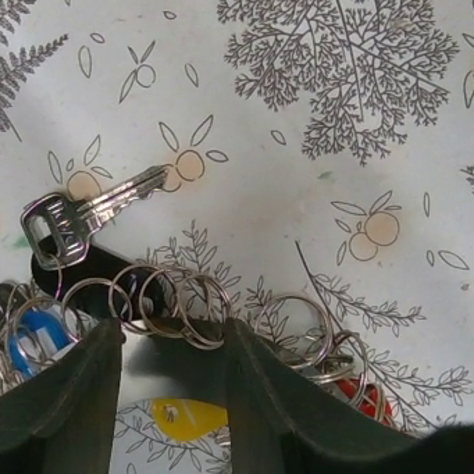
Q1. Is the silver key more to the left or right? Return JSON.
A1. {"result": "left"}

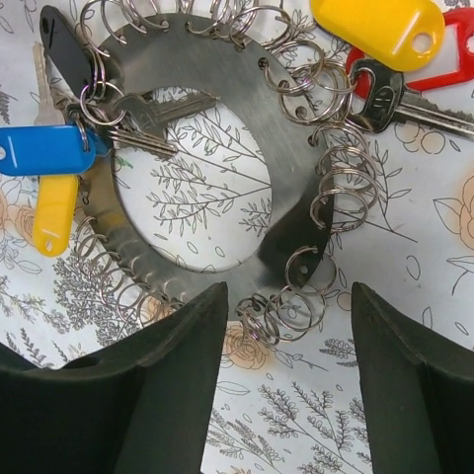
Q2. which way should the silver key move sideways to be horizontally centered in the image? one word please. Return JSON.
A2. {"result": "right"}

